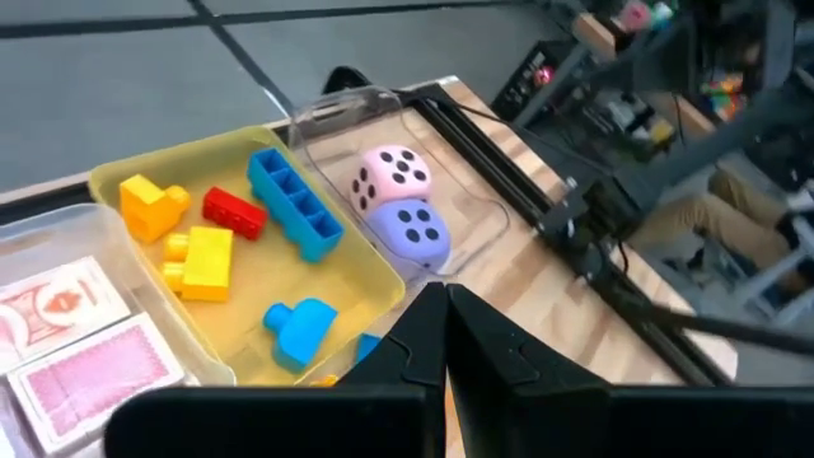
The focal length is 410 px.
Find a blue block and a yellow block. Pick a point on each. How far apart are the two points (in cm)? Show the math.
Blue block: at (312, 228), depth: about 43.1 cm
Yellow block: at (196, 267), depth: about 36.9 cm
Gap across the image: about 9.7 cm
Depth gap = 43.1 - 36.9 = 6.2 cm
Straight-line distance = sqrt(gap across the image^2 + depth gap^2) = sqrt(9.7^2 + 6.2^2) = 11.5 cm
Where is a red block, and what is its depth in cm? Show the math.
Position in the image: (230, 211)
Edges: (203, 199), (262, 226)
Size in the image = sqrt((262 - 203)^2 + (226 - 199)^2) = 65 px
Physical size: about 6.3 cm
Distance from the camera = focal length * physical size / size in the image = 410 * 6.3 / 65 = 39.7 cm
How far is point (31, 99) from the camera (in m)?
1.313
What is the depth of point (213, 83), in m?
1.683
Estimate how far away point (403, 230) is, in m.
0.444
